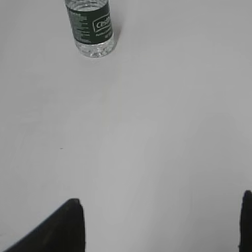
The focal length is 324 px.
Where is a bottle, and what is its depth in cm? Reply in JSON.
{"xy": [90, 26], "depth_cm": 46.3}
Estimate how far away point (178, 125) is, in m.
0.432
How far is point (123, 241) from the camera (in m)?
0.341
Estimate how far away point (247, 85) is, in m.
0.480
